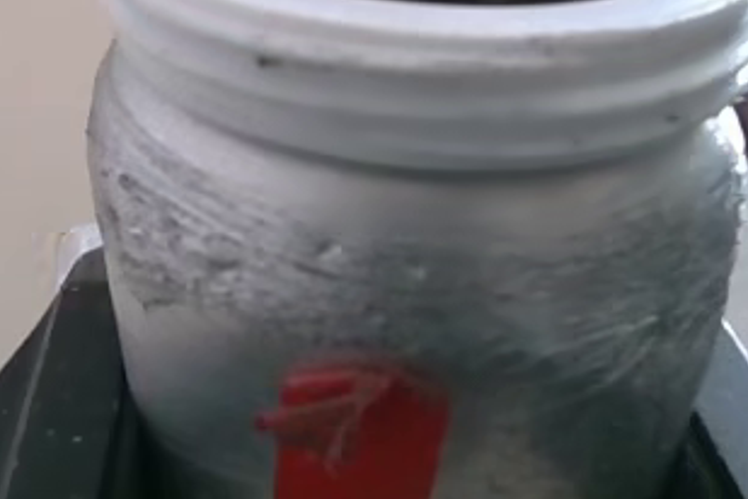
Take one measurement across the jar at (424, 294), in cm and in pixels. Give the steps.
Actual span ≈ 4.0 cm
Edges: (110, 276), (722, 311)
Span in pixels = √((722 − 110)² + (311 − 276)²) = 613 px
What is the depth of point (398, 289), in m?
0.054
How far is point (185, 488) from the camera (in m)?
0.065
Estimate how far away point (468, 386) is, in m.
0.056
